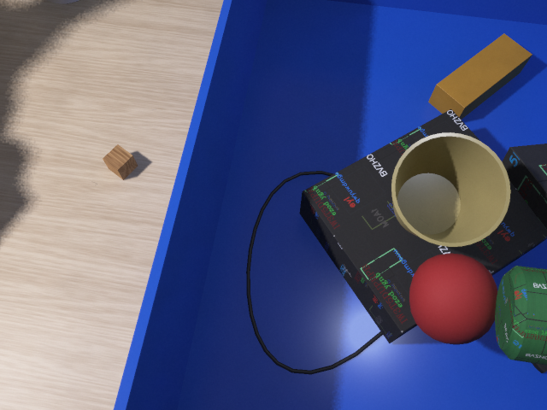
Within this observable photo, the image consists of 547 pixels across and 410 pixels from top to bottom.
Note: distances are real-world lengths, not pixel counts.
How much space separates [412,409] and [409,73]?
38.7 centimetres

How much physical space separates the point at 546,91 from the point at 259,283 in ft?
1.38

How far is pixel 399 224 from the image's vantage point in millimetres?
470

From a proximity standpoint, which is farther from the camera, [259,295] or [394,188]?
[259,295]

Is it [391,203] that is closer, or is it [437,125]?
[391,203]

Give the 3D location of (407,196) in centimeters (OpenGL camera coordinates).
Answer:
(12.5, 0.8, -46.8)

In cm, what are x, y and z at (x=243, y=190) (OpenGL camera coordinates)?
(-3.3, 1.6, -55.1)

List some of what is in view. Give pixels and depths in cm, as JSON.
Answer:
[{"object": "cup", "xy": [450, 190], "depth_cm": 46.5}]

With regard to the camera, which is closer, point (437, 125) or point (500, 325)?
point (500, 325)

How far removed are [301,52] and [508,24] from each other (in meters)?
0.28

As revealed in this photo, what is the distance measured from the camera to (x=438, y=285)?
1.242ft

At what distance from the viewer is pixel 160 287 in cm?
34.1

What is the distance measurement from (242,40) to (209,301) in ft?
0.90

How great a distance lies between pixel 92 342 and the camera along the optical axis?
48.5 centimetres

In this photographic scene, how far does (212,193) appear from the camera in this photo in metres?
0.48

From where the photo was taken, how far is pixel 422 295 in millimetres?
386

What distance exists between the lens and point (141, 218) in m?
0.54

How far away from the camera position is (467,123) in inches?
23.13
